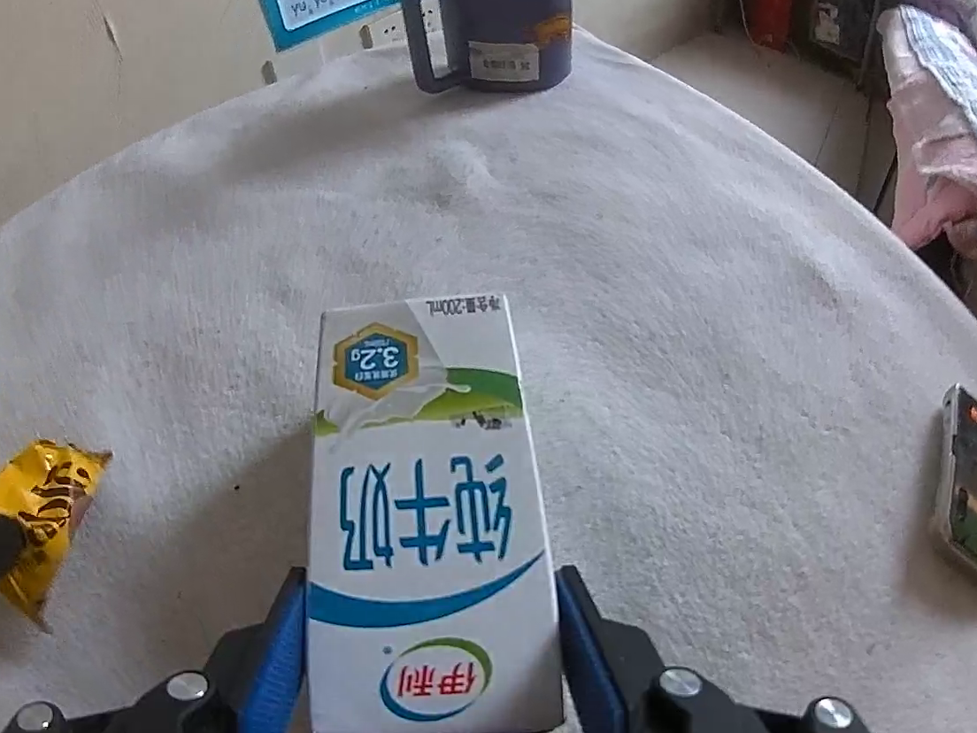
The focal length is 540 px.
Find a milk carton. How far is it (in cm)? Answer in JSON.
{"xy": [430, 596], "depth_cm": 10.4}
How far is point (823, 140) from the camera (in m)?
1.013
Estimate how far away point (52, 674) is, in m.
0.137
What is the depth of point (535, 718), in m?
0.091
